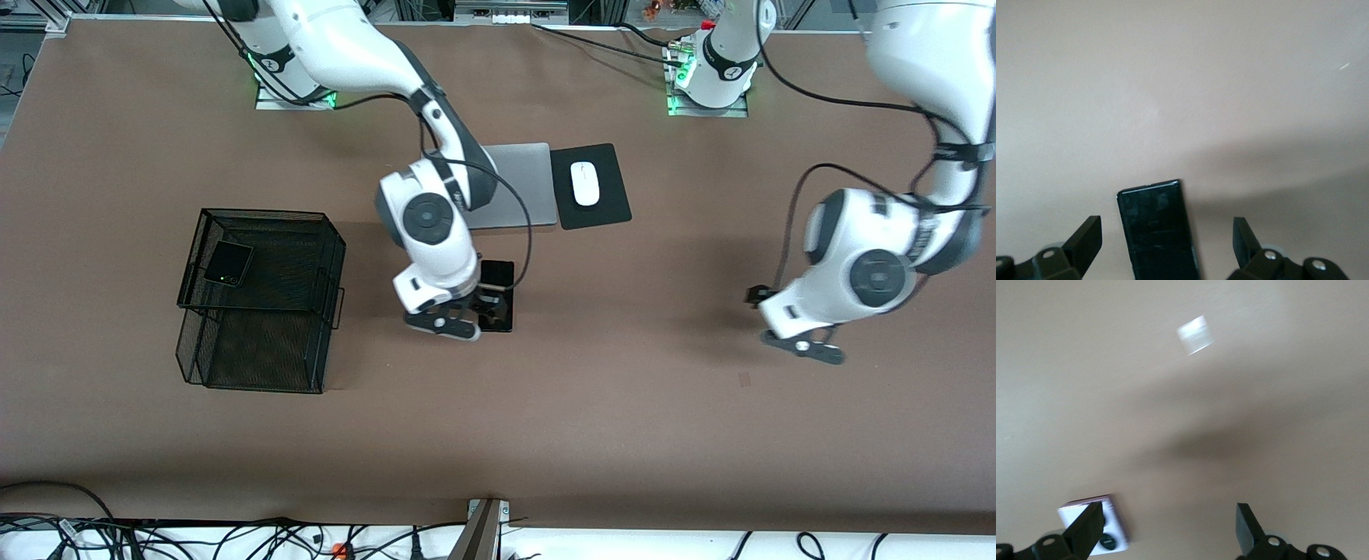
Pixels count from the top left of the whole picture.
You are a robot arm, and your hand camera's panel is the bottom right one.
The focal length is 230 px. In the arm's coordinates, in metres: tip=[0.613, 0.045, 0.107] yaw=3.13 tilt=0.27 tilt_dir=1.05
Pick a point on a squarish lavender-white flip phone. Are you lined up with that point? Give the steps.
Squarish lavender-white flip phone: at (1117, 527)
Where the gripper would land: (1188, 444)
Offset right in the image ≈ -0.100 m
Offset up in the image ≈ -0.125 m
Image right, in the arm's axes = (cos(yaw), sin(yaw)) = (cos(3.13), sin(3.13)) = (-1.000, 0.012)
Image up, in the arm's axes = (-sin(yaw), cos(yaw)) = (-0.012, -1.000)
Move = offset right × image right + offset up × image up = -0.100 × (-1.000, 0.012) + (-0.125) × (-0.012, -1.000) = (0.102, 0.124) m
New position = tip + move = (0.613, 0.045) + (0.102, 0.124) = (0.715, 0.169) m
Length of the move = √(0.102² + 0.124²) = 0.161 m
Lined up (within 0.02 m)? 0.161 ≥ 0.02, so no
